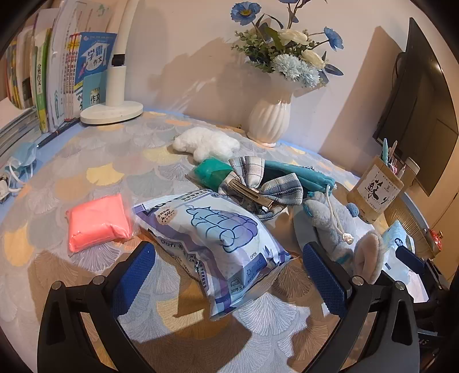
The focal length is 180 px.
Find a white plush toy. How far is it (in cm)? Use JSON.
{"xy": [206, 143], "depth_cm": 24.3}
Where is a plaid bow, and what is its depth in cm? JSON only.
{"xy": [284, 190], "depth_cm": 15.4}
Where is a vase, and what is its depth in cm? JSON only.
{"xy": [270, 117], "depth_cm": 34.2}
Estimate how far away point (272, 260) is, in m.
0.121
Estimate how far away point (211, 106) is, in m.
0.417
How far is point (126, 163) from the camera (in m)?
0.204
